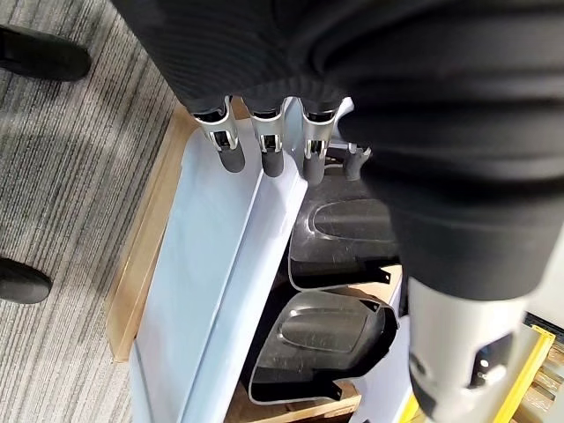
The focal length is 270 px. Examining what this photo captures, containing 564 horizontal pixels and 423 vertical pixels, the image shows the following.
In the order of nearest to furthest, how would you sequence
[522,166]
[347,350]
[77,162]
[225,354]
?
[522,166] < [225,354] < [347,350] < [77,162]

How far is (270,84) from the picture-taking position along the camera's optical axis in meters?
0.08

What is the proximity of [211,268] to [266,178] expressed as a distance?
96 millimetres

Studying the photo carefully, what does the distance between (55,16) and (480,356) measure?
2.269 feet

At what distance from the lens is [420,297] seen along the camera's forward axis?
0.07 metres

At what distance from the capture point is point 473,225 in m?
0.05

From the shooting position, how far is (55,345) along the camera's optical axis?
57.6 centimetres

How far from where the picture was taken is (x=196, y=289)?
25.8cm

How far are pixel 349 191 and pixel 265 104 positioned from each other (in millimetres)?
263

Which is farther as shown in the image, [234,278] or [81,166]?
[81,166]

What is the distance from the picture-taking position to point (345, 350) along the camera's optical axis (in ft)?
1.47

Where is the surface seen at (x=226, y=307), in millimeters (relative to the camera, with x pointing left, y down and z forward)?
(44, 58, 200)

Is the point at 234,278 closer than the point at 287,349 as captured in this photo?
Yes

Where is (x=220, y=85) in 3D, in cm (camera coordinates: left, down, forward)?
(1.9, -4.1, 8.0)

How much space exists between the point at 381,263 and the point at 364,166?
1.298 ft

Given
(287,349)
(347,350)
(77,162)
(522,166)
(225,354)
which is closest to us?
(522,166)

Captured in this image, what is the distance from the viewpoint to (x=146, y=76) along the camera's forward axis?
1.770 ft

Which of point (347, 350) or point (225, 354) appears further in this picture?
point (347, 350)

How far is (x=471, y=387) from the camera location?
2.61 inches

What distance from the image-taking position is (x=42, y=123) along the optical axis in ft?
1.56

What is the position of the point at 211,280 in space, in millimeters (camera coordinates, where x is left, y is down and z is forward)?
(65, 45, 231)

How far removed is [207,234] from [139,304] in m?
0.29

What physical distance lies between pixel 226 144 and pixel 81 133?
522mm
